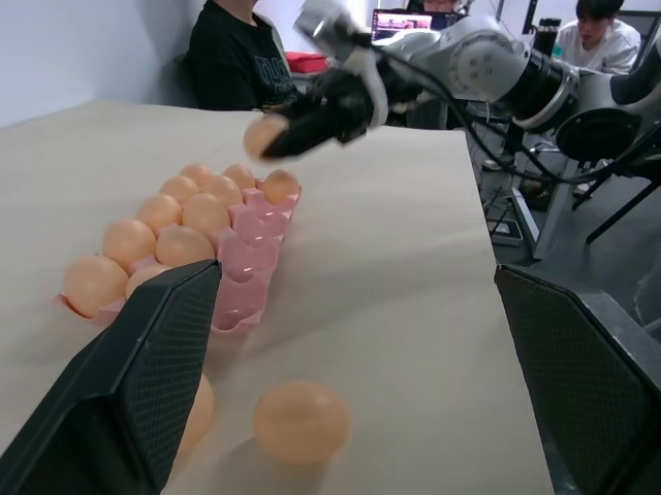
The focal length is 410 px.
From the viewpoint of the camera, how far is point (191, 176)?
0.41 meters

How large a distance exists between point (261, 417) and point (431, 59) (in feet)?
1.03

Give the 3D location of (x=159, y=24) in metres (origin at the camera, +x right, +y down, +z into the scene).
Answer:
(-0.402, -0.533, 0.945)

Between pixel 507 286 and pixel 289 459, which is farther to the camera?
pixel 289 459

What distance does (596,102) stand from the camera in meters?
0.34

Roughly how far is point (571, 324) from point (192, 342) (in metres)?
0.07

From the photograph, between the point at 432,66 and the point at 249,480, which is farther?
the point at 432,66

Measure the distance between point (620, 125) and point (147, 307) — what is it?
40.0 centimetres

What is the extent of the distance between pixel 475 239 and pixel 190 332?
37.0cm

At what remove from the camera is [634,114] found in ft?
1.08

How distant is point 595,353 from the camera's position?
0.07 meters

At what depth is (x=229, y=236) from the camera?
31.1cm

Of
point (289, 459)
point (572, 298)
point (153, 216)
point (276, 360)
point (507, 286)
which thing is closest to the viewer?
point (572, 298)

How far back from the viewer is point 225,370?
24.9cm

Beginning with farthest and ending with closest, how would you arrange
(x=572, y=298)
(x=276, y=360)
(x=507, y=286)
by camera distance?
(x=276, y=360), (x=507, y=286), (x=572, y=298)

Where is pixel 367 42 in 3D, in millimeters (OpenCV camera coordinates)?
(29, -168, 326)

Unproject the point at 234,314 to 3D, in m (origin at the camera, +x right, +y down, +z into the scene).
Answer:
(-0.063, 0.042, 0.269)

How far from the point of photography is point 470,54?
338mm

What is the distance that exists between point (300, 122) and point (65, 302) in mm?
214

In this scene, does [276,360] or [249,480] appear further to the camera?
[276,360]

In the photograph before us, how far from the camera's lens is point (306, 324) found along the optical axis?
0.29 metres

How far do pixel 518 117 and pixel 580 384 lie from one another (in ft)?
1.18

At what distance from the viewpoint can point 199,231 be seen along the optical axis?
0.33 meters
